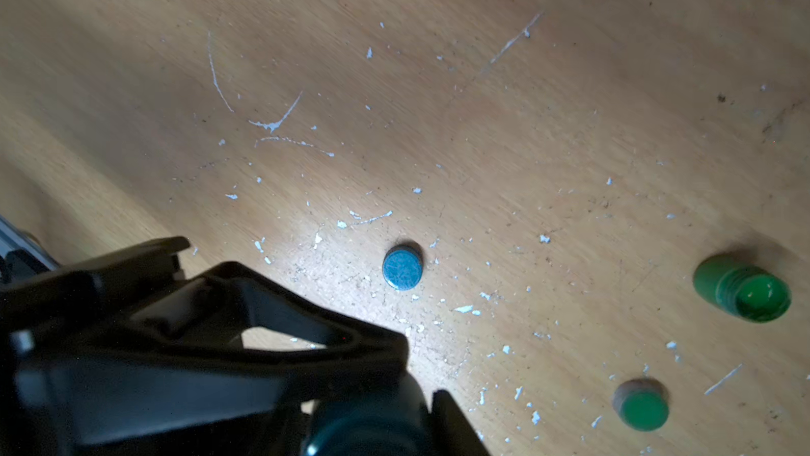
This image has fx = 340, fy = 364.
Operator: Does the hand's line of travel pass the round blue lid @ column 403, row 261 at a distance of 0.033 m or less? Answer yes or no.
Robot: No
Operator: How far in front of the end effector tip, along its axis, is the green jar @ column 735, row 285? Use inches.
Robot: 4.5
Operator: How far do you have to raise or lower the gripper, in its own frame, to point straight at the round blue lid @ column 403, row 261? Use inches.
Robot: 2.6 down
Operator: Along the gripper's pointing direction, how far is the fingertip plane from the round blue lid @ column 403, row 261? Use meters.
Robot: 0.170
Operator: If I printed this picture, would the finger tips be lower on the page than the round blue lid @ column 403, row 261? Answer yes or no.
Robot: Yes
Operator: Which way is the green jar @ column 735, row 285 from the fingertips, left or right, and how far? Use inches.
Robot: 9.4 to the right
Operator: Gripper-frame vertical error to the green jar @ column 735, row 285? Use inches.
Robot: 1.8 down
